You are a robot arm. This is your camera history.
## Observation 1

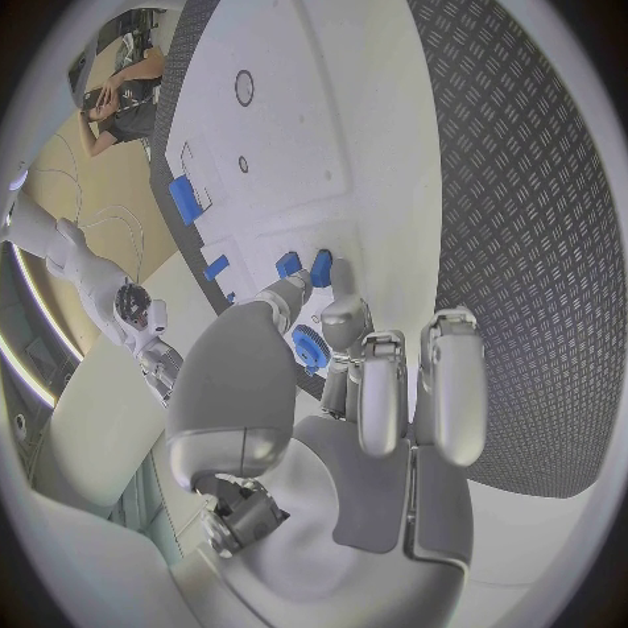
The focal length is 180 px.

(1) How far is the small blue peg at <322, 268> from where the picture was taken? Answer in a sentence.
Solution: The camera is separated from the small blue peg at <322, 268> by 4.8 inches.
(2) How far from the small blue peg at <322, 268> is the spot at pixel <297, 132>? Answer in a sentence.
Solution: As the crow flies, the spot at pixel <297, 132> to the small blue peg at <322, 268> is 2.9 inches.
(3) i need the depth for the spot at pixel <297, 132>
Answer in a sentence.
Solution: The estimated depth of the spot at pixel <297, 132> from the camera is 3.5 inches.
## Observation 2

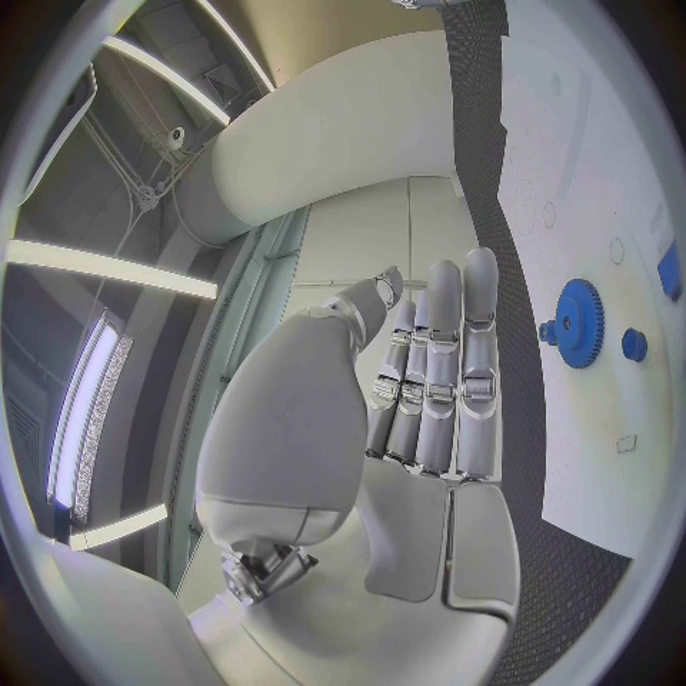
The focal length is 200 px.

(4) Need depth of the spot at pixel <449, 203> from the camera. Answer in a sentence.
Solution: The picture puts the spot at pixel <449, 203> at a depth of 47.8 inches.
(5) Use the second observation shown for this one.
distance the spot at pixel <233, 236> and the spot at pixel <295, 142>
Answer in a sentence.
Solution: The spot at pixel <233, 236> and the spot at pixel <295, 142> sit about 39.8 inches from each other.
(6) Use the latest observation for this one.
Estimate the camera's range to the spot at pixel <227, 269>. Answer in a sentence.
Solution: From the lens, the spot at pixel <227, 269> is about 66.0 inches away.
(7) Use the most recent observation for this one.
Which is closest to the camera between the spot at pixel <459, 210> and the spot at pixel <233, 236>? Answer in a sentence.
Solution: Comparing the spot at pixel <459, 210> and the spot at pixel <233, 236>, the smaller distance from the camera belongs to the spot at pixel <459, 210>.
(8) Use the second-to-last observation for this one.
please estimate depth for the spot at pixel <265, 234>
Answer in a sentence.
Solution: The camera is separated from the spot at pixel <265, 234> by 6.5 inches.
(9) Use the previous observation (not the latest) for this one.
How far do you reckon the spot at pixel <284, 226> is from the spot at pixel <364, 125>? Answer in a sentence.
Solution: As the crow flies, the spot at pixel <284, 226> to the spot at pixel <364, 125> is 3.6 inches.
